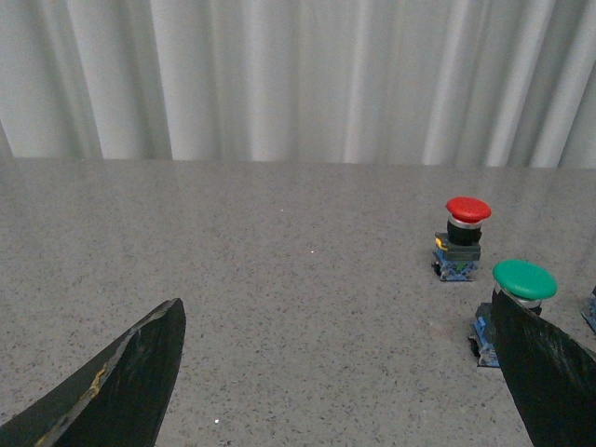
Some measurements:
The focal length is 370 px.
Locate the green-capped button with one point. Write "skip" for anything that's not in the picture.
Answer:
523,280
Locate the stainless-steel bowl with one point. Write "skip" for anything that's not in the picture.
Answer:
skip
